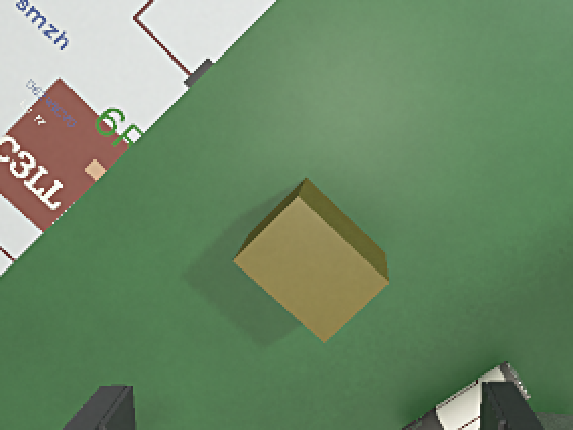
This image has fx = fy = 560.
### Give me the depth of the block at <313, 261>. No need to be exact.
26 centimeters

### Measure the straight-line distance from the battery at <452, 416> to the block at <313, 261>. No need to be exact.
12 centimeters

### Is the battery at <452, 416> in excess of 10 centimeters from the lens? (Y/N)
Y

### Guess how far the point at <287, 188> is from the lens. No need to be exact.
29 centimeters

### How much distance separates the camera from the point at <440, 63>? No need to be exact.
26 centimeters

### distance from camera to the point at <277, 392>? No need to be exact.
32 centimeters

### Tell me how far into the scene the point at <386, 334> sits, measured from the camera. No need to be exact.
30 centimeters

### The point at <287, 188> to the point at <386, 334>, how far? No need to be exact.
10 centimeters

